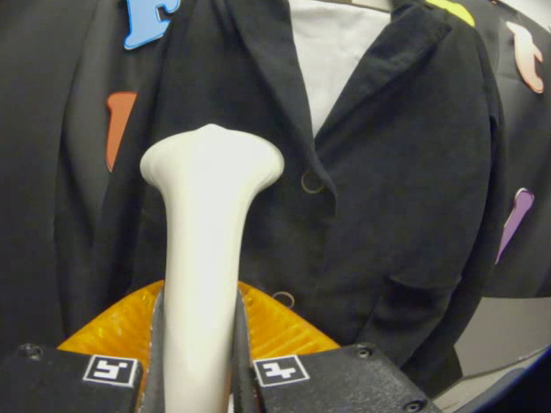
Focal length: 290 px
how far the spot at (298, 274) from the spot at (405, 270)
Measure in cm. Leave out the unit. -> 10
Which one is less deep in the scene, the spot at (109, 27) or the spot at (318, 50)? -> spot at (318, 50)
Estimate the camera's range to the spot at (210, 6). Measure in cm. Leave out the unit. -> 23
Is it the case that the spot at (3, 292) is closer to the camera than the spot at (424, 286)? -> No.
